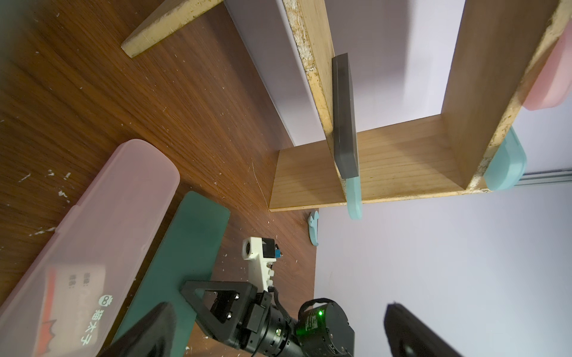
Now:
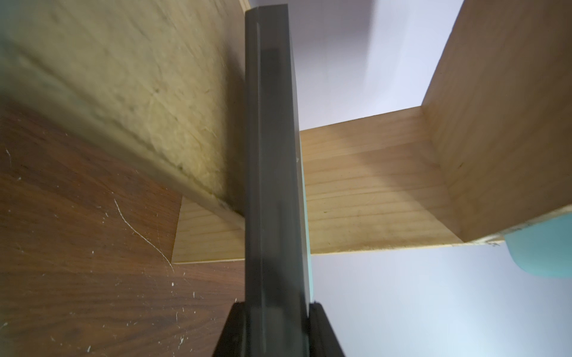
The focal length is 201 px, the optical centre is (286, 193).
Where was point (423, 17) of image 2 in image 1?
[442, 61]
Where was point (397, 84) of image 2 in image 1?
[430, 104]
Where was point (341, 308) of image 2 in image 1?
[384, 296]
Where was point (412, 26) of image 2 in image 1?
[435, 66]
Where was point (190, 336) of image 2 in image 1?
hidden
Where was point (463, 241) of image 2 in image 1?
[464, 189]
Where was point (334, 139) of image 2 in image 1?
[378, 136]
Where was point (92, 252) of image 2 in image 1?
[244, 182]
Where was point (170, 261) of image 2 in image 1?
[268, 207]
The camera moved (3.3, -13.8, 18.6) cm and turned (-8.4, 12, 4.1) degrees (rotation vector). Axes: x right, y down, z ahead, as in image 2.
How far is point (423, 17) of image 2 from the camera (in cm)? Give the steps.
Same point in image 1: (442, 61)
Lens distortion: small, but non-square pixels can throw off triangulation
Depth: about 31.9 cm
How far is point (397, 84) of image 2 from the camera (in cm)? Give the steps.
Same point in image 1: (430, 104)
Lens distortion: small, but non-square pixels can throw off triangulation
Depth: about 42.7 cm
